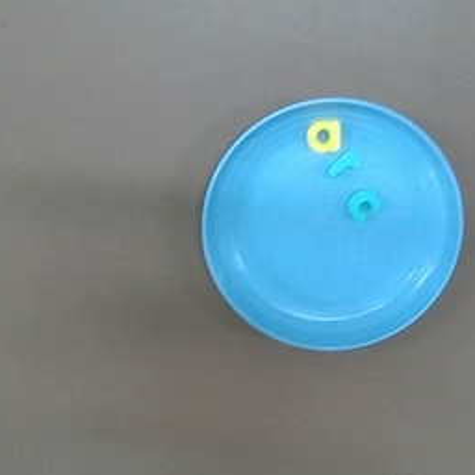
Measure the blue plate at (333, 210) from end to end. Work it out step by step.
Real size ≈ 19.7 cm
Endpoints: (203, 224), (462, 224)
Apparent size = 462 - 203 = 259 px
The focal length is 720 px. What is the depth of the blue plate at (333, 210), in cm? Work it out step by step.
Distance from the camera = focal length * real size / apparent size = 720 * 19.7 / 259 = 54.8 cm
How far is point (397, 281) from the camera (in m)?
0.572
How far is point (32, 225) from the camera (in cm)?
58.4
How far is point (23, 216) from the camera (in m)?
0.582
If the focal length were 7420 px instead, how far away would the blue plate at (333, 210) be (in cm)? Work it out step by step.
Distance from the camera = focal length * real size / apparent size = 7420 * 19.7 / 259 = 564.4 cm
